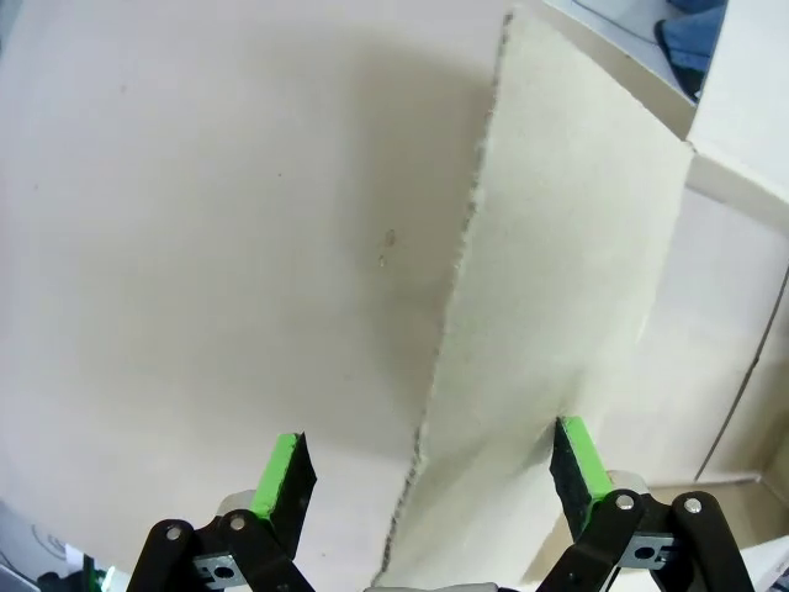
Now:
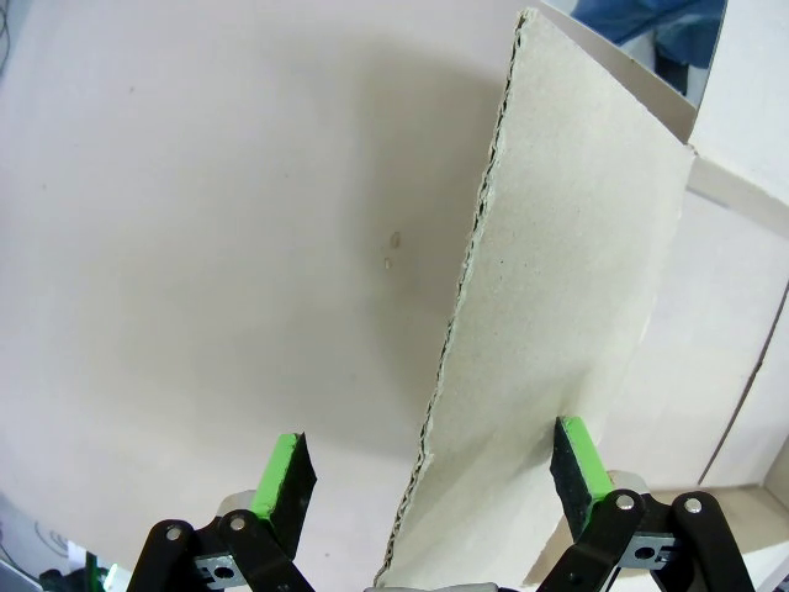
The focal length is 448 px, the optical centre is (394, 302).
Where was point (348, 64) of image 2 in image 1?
[340, 62]
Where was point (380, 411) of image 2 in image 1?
[376, 410]
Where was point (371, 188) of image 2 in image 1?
[365, 186]
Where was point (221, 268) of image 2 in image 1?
[214, 269]
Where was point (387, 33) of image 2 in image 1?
[380, 31]
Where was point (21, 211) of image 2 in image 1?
[14, 214]
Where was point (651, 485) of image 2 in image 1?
[650, 482]
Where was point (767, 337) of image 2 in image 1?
[764, 332]
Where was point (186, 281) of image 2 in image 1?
[180, 283]
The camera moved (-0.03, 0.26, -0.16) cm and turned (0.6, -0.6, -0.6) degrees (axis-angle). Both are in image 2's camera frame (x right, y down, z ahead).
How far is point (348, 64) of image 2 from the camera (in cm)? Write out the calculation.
Match in image 1: (340, 62)
Lens distortion: too large to triangulate
Estimated depth ≈ 22.5 cm
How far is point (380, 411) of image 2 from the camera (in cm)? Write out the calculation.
Match in image 1: (376, 410)
Lens distortion: small
With the camera's turn undone = (376, 410) rotated by (-0.6, 0.6, 0.6) degrees = (379, 415)
Disparity in y = 415 - 411 = 4 px, too small to triangulate
Estimated depth ≈ 29.4 cm
